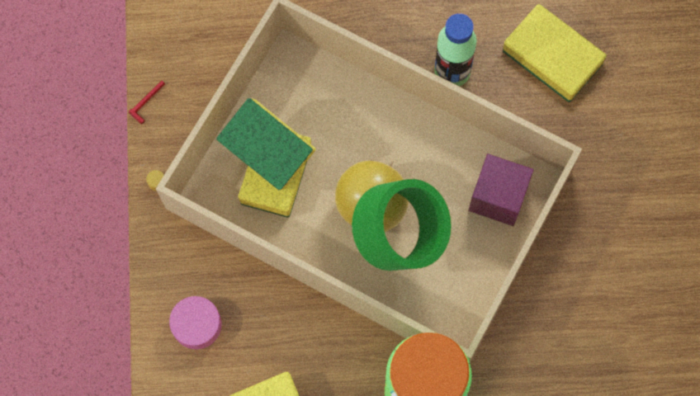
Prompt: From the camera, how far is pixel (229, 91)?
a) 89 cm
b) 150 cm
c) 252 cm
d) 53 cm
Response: b)

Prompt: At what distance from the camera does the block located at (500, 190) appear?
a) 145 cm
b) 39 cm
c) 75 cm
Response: a)

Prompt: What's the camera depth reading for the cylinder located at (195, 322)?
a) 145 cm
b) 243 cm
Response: a)

